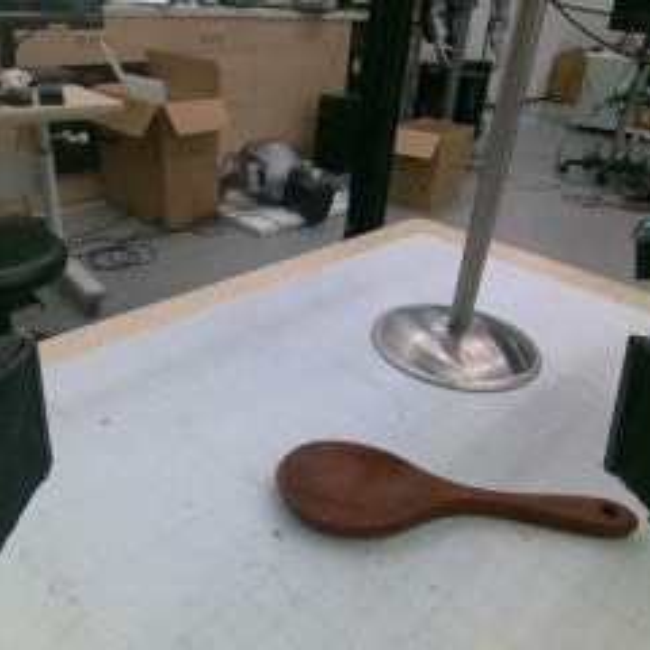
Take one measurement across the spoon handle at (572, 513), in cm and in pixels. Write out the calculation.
True span ≈ 10.9 cm
Edges: (451, 496), (639, 523)
Span in the image = √((639 − 451)² + (523 − 496)²) = 190 px
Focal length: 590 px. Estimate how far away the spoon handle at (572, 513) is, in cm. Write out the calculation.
Distance = focal length × true span ÷ span in the image = 590 × 10.9 ÷ 190 = 33.8 cm
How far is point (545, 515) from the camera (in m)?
0.35
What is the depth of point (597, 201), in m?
3.15
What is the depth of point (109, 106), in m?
1.57
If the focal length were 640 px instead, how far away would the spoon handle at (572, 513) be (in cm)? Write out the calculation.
Distance = focal length × true span ÷ span in the image = 640 × 10.9 ÷ 190 = 36.7 cm
